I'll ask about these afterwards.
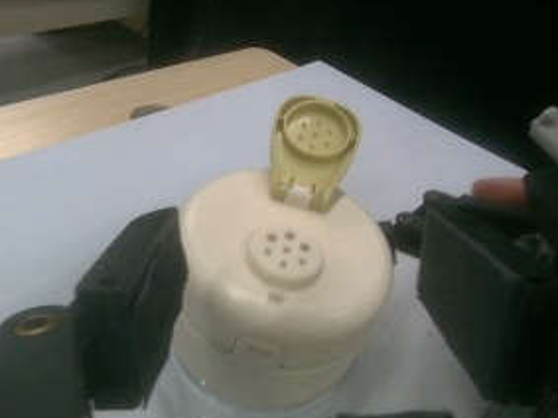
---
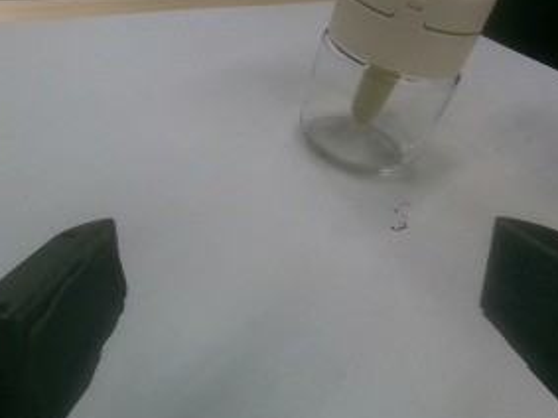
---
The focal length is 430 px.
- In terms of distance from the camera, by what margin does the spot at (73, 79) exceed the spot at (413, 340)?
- roughly 8.7 cm
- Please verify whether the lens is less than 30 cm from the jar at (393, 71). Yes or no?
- yes
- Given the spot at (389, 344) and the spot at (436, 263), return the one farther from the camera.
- the spot at (436, 263)
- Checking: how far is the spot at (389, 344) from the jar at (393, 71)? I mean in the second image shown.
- roughly 13.7 cm
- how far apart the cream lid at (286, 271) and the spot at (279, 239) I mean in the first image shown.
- roughly 1.2 cm
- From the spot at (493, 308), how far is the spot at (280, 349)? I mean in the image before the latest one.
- roughly 6.6 cm
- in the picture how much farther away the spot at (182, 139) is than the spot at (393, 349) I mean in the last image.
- roughly 7.4 cm
